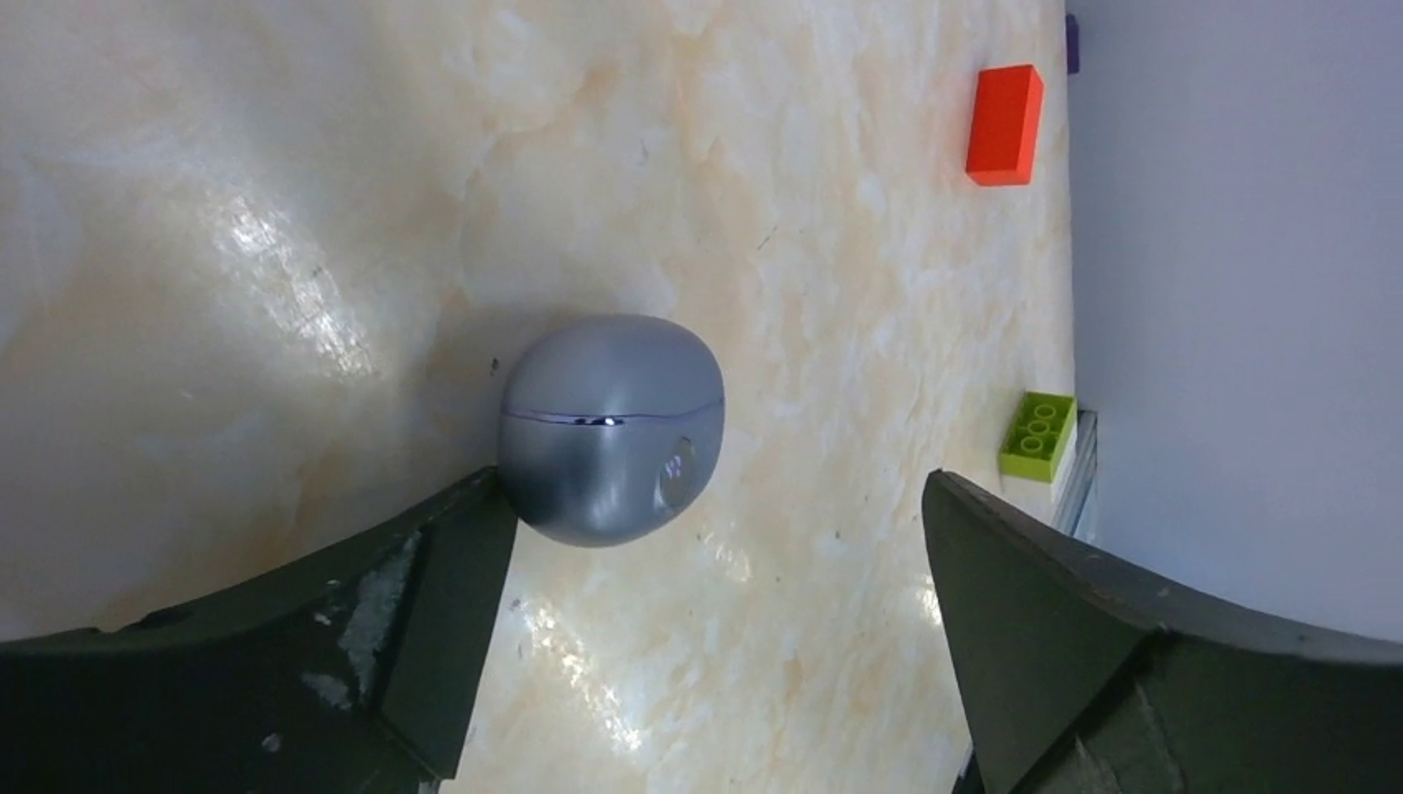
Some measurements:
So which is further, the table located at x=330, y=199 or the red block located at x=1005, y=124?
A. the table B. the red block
B.
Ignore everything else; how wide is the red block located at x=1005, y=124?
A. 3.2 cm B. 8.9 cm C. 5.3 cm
A.
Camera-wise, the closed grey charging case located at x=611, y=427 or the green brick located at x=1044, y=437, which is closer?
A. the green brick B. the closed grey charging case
B.
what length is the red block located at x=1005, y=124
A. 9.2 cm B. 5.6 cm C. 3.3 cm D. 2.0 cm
B.
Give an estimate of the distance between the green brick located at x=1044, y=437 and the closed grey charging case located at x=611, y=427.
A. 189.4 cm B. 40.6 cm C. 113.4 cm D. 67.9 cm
B.
